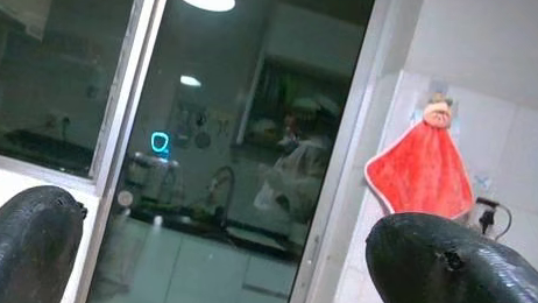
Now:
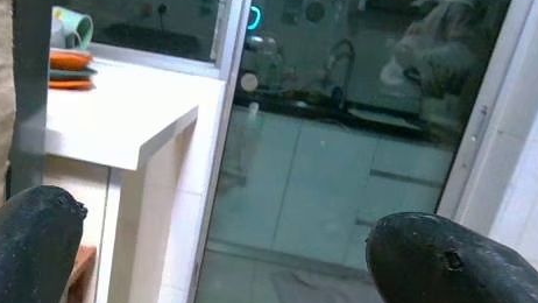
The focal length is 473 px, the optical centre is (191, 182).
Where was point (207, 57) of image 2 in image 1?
[86, 174]
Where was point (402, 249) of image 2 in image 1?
on the gripper
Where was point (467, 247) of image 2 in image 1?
on the gripper
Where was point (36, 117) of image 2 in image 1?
out of view
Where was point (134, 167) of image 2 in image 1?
out of view
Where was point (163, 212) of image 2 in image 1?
out of view
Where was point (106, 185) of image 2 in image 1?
out of view
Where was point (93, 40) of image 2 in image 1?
out of view
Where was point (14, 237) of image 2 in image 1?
on the gripper
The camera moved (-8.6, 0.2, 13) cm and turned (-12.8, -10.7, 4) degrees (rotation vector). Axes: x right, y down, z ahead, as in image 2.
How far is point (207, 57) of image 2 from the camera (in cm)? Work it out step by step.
Same point in image 1: (86, 174)
Lens distortion: small
Without the rotation = (86, 174) rotated by (12.8, 10.7, -4) degrees = (171, 72)
Shift in x = 171 - 207 = -36 px
Pixels from centre = 171 - 191 = -20 px
Depth = (focal length × move right - pixels from centre × move ahead) / shift = (473 × (-8.6) - (-20) × 13) / (-36) = (-4067.8 - (-260)) / (-36) = -3807.8 / (-36) = 105.8 cm
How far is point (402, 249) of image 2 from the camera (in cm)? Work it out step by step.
Same point in image 1: it moves with the camera, so can't triangulate
Depth ≈ 8.9 cm
